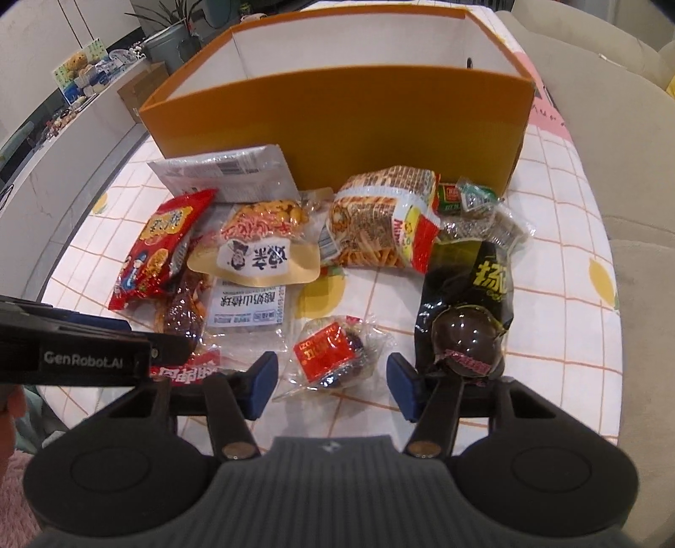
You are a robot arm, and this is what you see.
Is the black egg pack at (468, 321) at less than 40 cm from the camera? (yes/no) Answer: Yes.
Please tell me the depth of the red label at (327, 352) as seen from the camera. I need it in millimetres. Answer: 150
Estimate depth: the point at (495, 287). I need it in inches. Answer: 5.9
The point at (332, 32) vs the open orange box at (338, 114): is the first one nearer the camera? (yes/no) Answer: No.
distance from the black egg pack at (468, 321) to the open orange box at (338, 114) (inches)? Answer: 5.9
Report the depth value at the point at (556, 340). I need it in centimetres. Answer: 17.2
